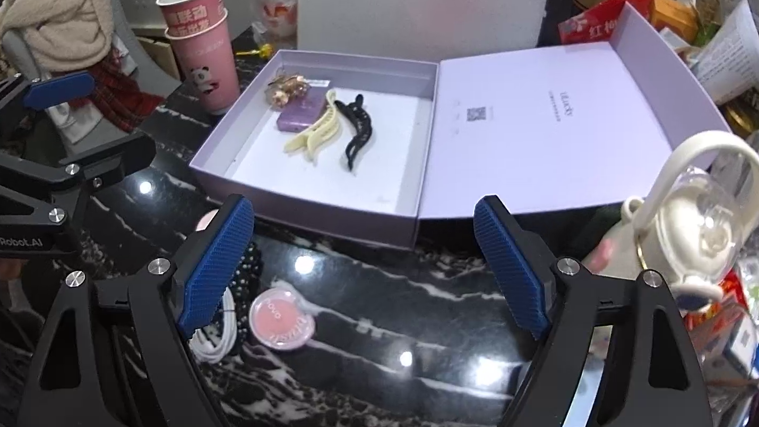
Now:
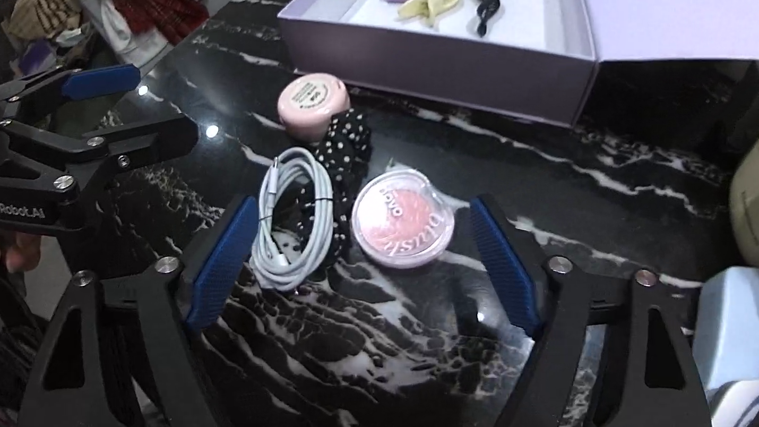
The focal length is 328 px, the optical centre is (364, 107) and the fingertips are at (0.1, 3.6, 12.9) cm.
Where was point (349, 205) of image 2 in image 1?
[247, 310]
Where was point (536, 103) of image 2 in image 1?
[381, 236]
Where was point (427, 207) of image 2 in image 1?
[296, 313]
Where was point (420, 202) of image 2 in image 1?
[291, 310]
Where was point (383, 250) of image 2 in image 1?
[270, 339]
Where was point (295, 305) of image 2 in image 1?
[221, 371]
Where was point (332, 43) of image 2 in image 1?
[230, 190]
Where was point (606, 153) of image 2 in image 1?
[439, 269]
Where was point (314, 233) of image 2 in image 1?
[225, 330]
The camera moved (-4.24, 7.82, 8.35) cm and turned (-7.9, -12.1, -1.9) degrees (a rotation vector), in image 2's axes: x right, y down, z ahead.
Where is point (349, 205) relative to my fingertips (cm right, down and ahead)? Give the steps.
Same point in image 1: (247, 310)
Lens distortion: too large to triangulate
Estimated depth ≈ 17.2 cm
Right of the camera ≈ -0.8 cm
Down from the camera ≈ 5.3 cm
From the fingertips = (right, down, depth) - fingertips = (-0.8, 5.3, 17.2) - (0.1, 3.6, 12.9) = (-0.9, 1.7, 4.3) cm
If I closed now, would that point be between the fingertips? no
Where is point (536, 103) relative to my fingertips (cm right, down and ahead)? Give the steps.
Same point in image 1: (381, 236)
Lens distortion: too large to triangulate
Estimated depth ≈ 19.0 cm
Right of the camera ≈ 11.0 cm
Down from the camera ≈ -0.2 cm
From the fingertips = (right, down, depth) - fingertips = (11.0, -0.2, 19.0) - (0.1, 3.6, 12.9) = (10.9, -3.8, 6.1) cm
If I closed now, would that point be between the fingertips? no
